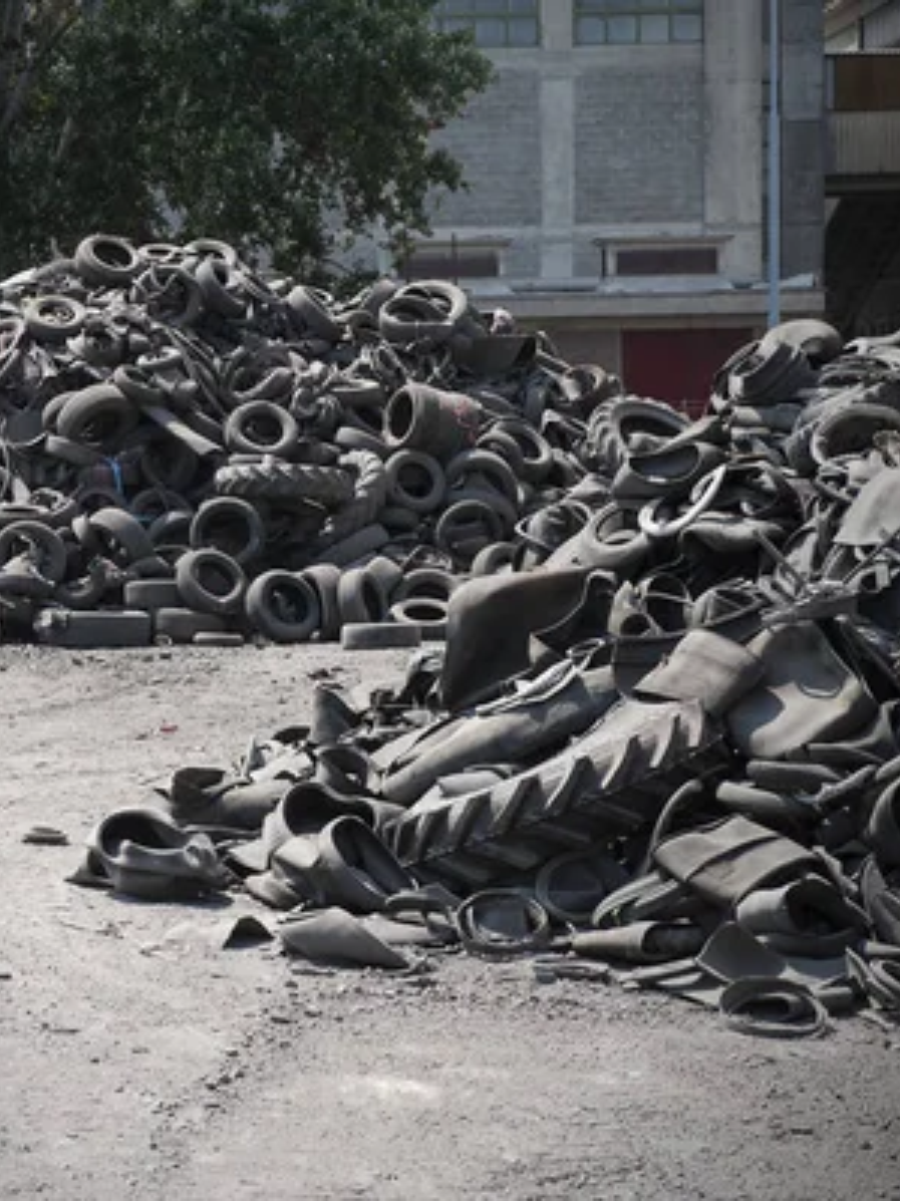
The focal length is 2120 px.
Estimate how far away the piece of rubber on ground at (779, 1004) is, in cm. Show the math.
Endpoints: (717, 1009), (825, 1009)
Physical size ≈ 34.3 cm
Apparent size = 825 - 717 = 108 px
Depth = focal length × physical size / apparent size = 2120 × 34.3 / 108 = 673.3 cm
